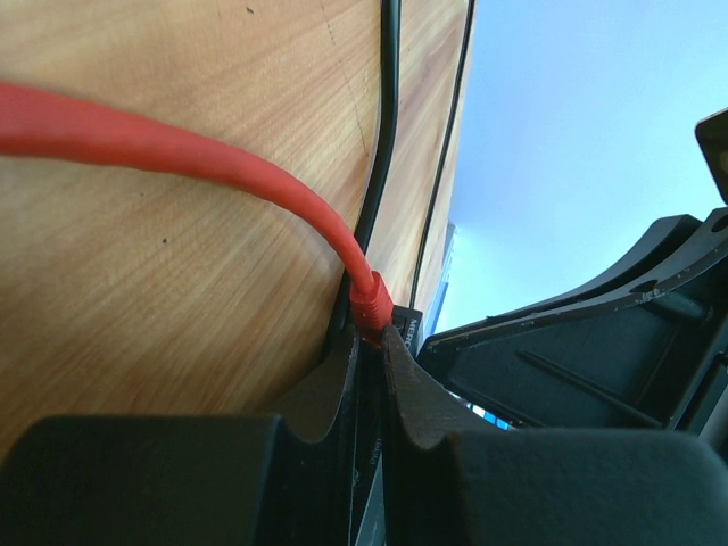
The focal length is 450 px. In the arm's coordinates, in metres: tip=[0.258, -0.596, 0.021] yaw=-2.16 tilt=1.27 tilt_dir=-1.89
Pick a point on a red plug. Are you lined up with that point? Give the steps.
Red plug: pixel (372, 307)
Where the gripper would land if it went straight down: (338, 330)
Error right in the image ≈ -0.009 m, after correcting for the viewing angle (in raw pixels, the point is right of the landing spot)
Error up in the image ≈ 0.021 m
Image right, in the arm's axes = (cos(yaw), sin(yaw)) = (cos(-2.16), sin(-2.16)) = (-0.556, -0.831)
Image up, in the arm's axes = (-sin(yaw), cos(yaw)) = (0.831, -0.556)
Move = error right × image right + error up × image up = -0.009 × (-0.556, -0.831) + 0.021 × (0.831, -0.556) = (0.022, -0.004) m
Goal = tip + move = (0.258, -0.596) + (0.022, -0.004) = (0.280, -0.600) m
Distance to move = √(0.022² + (-0.004)²) = 0.022 m
Lined up (within 0.02 m)? 0.022 ≥ 0.02, so no
